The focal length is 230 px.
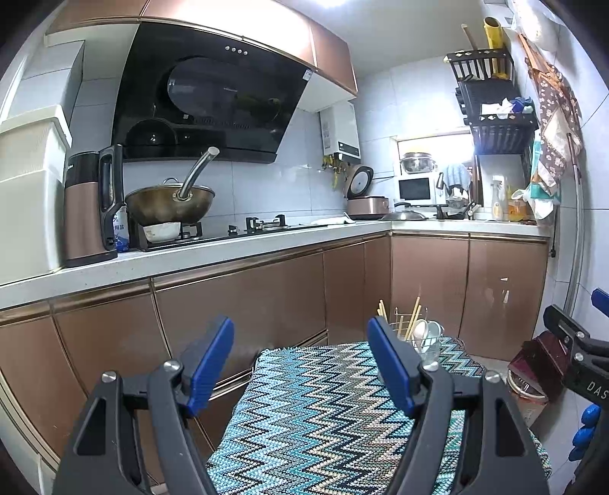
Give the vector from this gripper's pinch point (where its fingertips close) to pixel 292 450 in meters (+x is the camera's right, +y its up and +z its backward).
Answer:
(-0.015, -0.306, -0.175)

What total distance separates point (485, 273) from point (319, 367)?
3.027ft

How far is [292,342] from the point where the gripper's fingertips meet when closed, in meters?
0.661

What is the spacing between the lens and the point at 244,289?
1.968 feet

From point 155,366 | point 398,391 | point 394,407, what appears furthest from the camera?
point 155,366

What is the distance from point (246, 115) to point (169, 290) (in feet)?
2.775

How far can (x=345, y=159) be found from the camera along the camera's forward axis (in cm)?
163.3

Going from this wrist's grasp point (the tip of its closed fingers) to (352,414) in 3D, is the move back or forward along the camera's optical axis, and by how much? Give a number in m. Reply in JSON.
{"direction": "forward", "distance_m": 0.254}

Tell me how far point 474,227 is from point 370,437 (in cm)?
101.6

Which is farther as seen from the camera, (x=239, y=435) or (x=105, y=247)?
(x=105, y=247)

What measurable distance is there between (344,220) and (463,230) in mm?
605

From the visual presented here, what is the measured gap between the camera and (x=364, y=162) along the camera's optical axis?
5.930 ft

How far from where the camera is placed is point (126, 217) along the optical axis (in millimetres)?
588

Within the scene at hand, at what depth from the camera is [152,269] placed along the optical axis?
0.420 metres

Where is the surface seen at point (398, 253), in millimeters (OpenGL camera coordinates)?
(534, 15, -1211)

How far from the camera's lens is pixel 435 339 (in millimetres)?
435

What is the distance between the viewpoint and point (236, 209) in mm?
1184

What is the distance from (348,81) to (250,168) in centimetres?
85.7

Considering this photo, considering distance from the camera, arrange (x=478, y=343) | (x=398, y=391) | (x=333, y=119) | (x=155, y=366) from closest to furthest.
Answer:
(x=398, y=391)
(x=155, y=366)
(x=478, y=343)
(x=333, y=119)

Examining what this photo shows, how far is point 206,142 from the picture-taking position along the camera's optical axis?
91.5 cm

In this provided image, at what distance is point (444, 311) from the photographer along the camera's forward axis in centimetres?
105.1

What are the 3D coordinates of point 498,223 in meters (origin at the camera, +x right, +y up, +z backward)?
(0.916, 0.154, -0.791)

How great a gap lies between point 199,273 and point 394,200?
160.2cm

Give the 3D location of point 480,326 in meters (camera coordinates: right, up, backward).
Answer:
(0.929, -0.364, -0.905)

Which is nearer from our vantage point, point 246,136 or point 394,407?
point 394,407

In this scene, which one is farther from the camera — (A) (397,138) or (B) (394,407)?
(A) (397,138)

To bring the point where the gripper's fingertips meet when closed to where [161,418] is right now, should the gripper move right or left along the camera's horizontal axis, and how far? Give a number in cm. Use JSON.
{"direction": "left", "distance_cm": 4.5}
